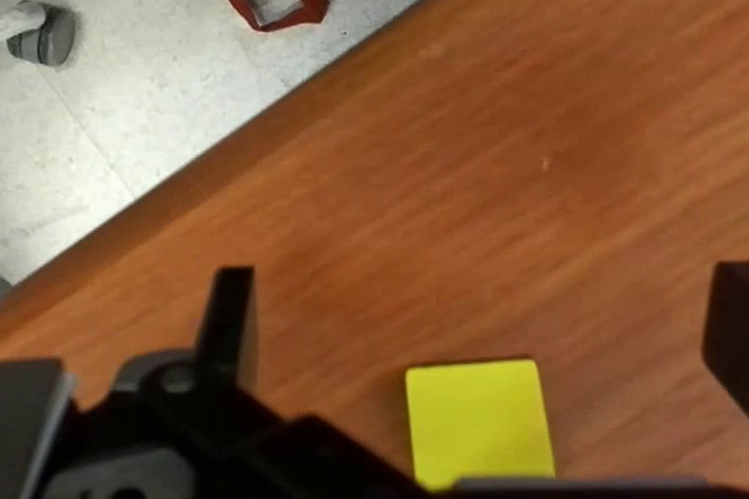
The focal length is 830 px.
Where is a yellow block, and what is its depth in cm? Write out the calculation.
Position in the image: (479, 422)
Edges: (409, 430), (546, 415)
Size in the image = √((546 − 409)² + (430 − 415)²) = 138 px
Actual size ≈ 3.0 cm
Distance = focal length × actual size ÷ size in the image = 830 × 3.0 ÷ 138 = 18.0 cm
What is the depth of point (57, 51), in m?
0.880
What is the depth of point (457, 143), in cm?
17.7
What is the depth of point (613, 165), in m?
0.175
